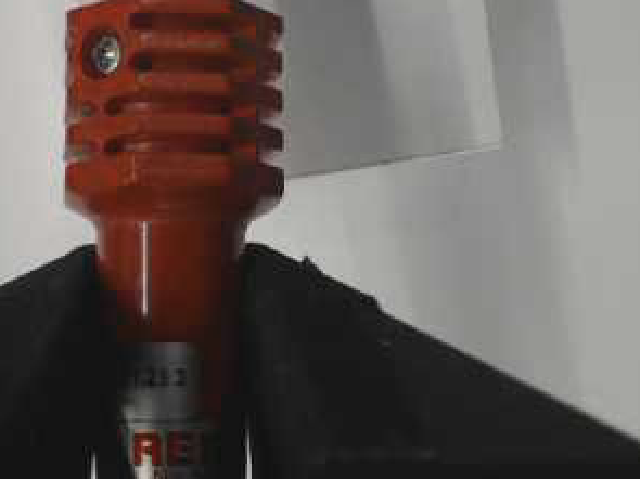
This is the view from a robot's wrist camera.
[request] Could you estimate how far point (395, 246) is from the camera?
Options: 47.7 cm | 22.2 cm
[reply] 22.2 cm
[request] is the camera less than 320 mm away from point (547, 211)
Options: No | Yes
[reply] Yes
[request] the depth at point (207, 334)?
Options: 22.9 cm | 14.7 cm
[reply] 14.7 cm
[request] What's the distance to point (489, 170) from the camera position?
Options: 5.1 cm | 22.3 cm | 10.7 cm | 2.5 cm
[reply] 22.3 cm
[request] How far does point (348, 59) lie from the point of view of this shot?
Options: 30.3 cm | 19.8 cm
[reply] 19.8 cm
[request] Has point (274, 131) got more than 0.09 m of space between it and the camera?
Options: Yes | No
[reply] Yes
